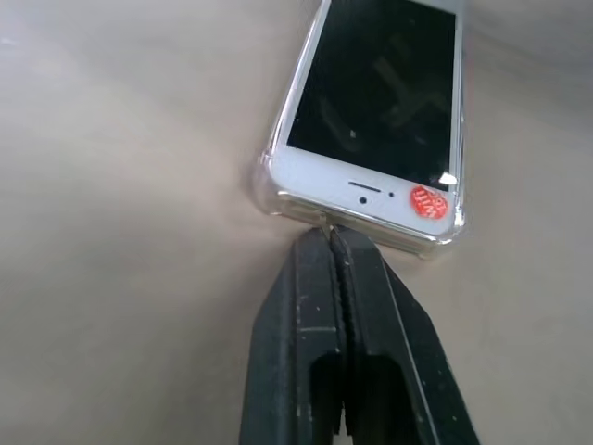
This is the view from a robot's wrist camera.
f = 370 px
distance camera to the beige desk located at (121, 233) - 9.6 centimetres.
3D distance between the beige desk located at (121, 233) and the spot at (359, 279) - 6.4 centimetres.
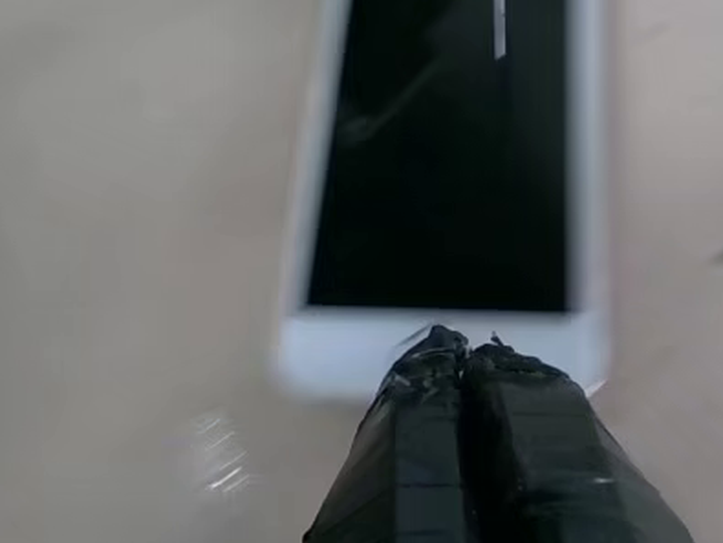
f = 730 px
distance camera to the spot at (714, 428) - 11.5 centimetres.
3D distance between the spot at (410, 293) and the spot at (365, 529) - 6.9 centimetres.
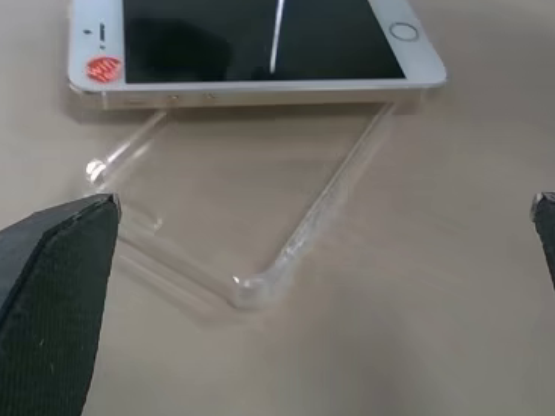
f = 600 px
distance camera to the spot at (393, 238) - 15.6 centimetres.
3D distance between the spot at (393, 238) and the spot at (393, 77) - 5.9 centimetres.
